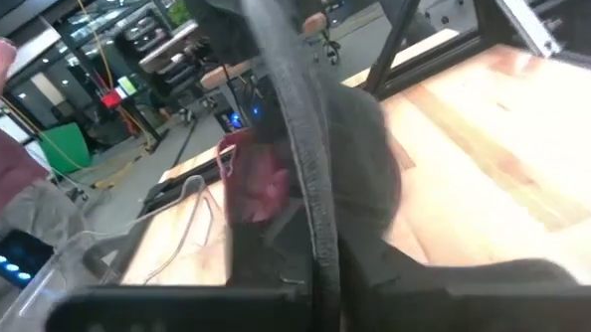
How far from the camera would you say pixel (109, 212) is in meters?
around 3.19 m

How far from the camera would you say pixel (519, 93) is in meters?
around 0.45 m

How far from the camera would you say pixel (6, 23) is in meters?
around 4.00 m

How far from the camera would you say pixel (414, 74) is in meters?
around 0.59 m

How far from the camera would you say pixel (409, 236) is in meters?
around 0.34 m

